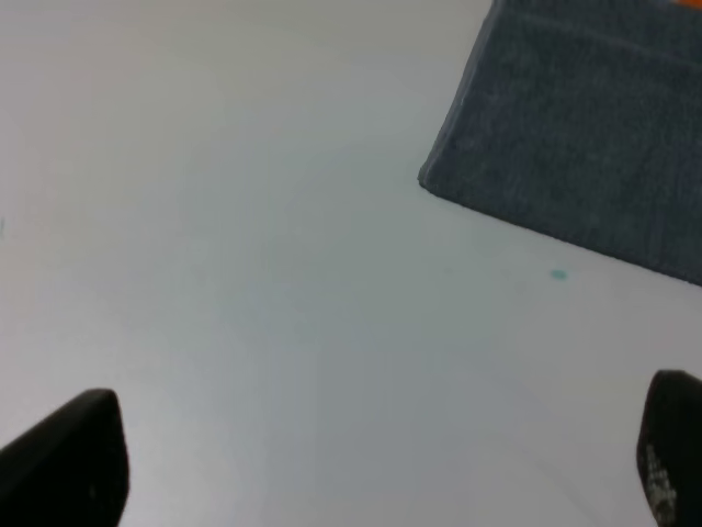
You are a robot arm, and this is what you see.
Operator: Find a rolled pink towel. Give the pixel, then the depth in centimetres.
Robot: I'd need a view that shows the rolled pink towel, and this one doesn't.
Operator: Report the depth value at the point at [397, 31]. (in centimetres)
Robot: 41.3cm
